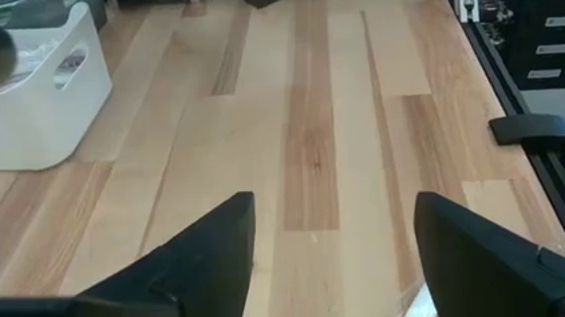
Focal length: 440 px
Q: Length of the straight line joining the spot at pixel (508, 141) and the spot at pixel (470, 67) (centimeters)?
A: 10.4 centimeters
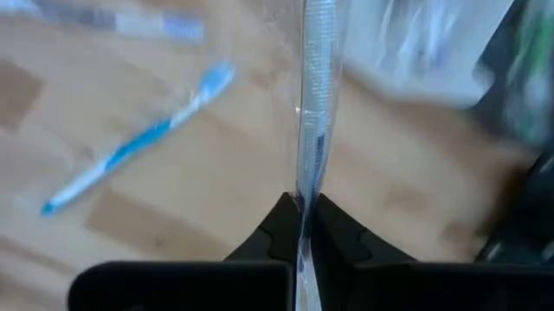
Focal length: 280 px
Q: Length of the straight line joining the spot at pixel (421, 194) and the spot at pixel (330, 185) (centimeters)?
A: 10.2 centimeters
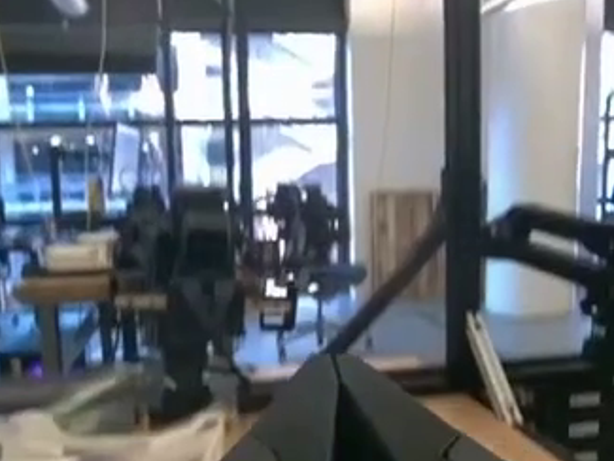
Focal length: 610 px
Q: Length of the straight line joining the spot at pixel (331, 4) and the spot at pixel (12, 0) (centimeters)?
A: 220.8 centimeters
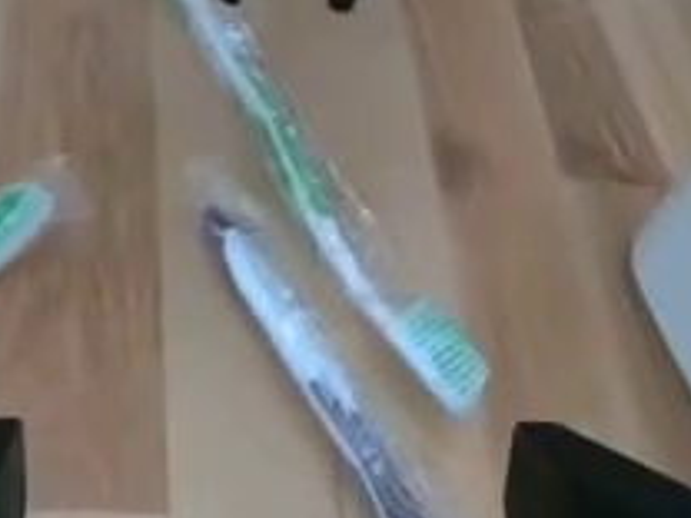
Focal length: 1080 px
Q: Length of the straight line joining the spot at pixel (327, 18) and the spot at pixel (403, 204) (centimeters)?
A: 7.7 centimeters
